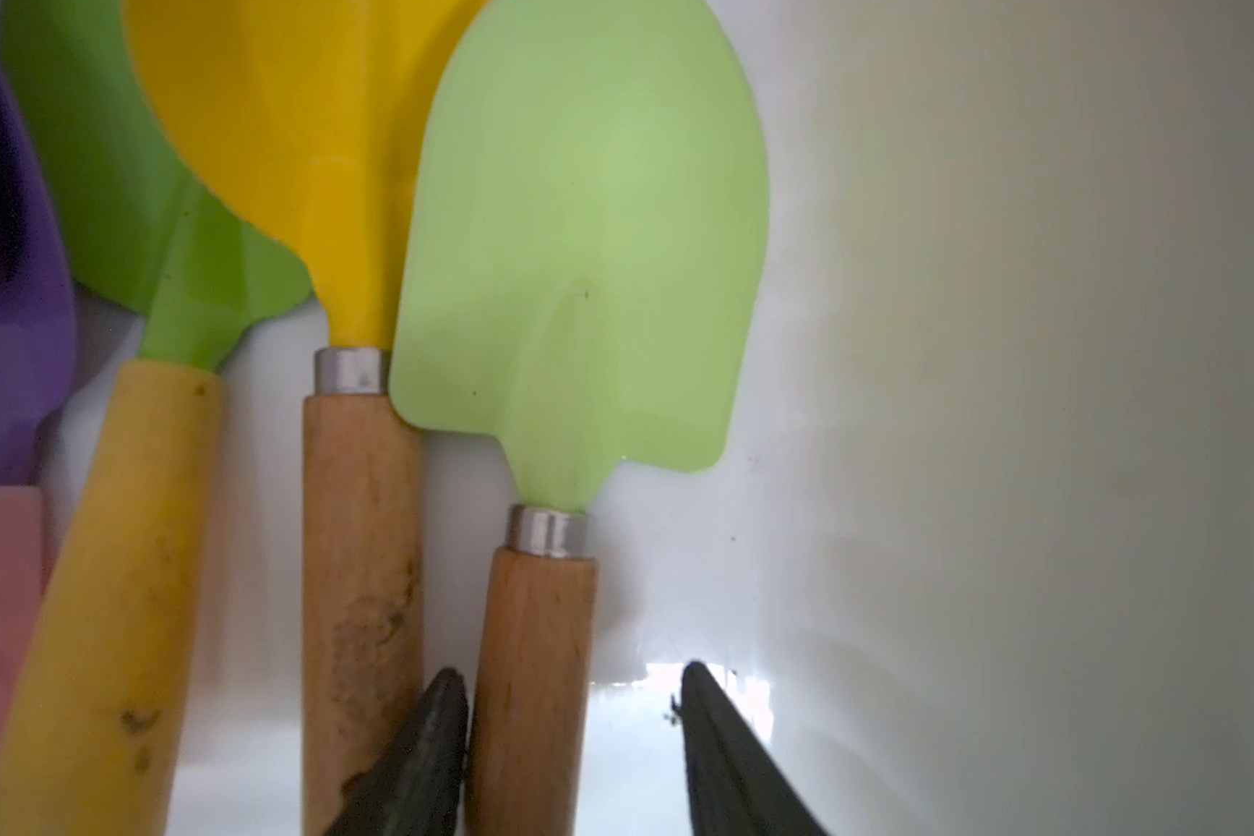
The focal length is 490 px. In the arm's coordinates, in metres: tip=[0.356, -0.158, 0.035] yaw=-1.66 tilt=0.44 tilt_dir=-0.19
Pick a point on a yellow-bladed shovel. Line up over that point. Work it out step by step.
Yellow-bladed shovel: pixel (282, 118)
Where the gripper would land: (573, 687)
Offset right in the image ≈ -0.050 m
Offset up in the image ≈ 0.098 m
Image right, in the arm's axes = (cos(yaw), sin(yaw)) = (cos(-1.66), sin(-1.66)) = (-0.089, -0.996)
Image up, in the arm's axes = (-sin(yaw), cos(yaw)) = (0.996, -0.089)
Move = offset right × image right + offset up × image up = -0.050 × (-0.089, -0.996) + 0.098 × (0.996, -0.089) = (0.102, 0.041) m
Target = tip + move = (0.356, -0.158) + (0.102, 0.041) = (0.458, -0.117) m
Length of the move = √(0.102² + 0.041²) = 0.110 m
Lined up already (within 0.02 m)? 0.110 ≥ 0.02, so no
